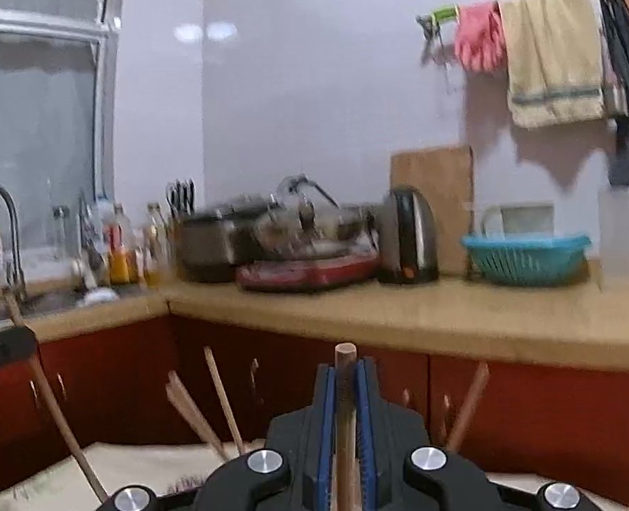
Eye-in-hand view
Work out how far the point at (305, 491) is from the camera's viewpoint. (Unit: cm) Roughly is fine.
It's roughly 7 cm from the lens.
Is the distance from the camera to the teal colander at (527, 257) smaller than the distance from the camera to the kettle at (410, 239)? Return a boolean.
true
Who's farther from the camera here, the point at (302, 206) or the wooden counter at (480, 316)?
Farther: the point at (302, 206)
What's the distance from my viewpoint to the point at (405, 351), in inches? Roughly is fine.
Roughly 27 in from the viewpoint.
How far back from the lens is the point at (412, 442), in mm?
About 85 mm from the camera.
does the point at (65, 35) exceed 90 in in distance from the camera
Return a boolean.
false
